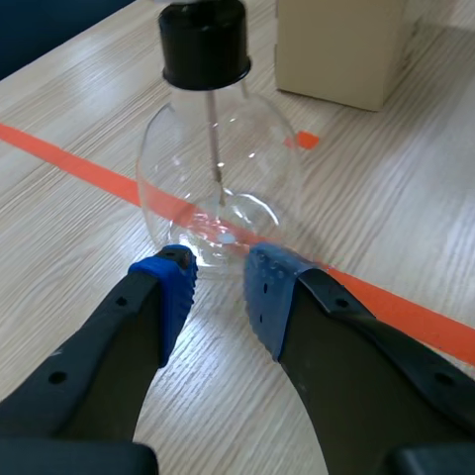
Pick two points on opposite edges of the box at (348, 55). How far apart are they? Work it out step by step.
Real size ≈ 13.4 cm
Edge pixels: (275, 55), (422, 55)
Size in the image = 422 - 275 = 147 px
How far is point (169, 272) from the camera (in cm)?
11.7
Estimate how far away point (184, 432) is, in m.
0.19
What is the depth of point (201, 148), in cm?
18.5
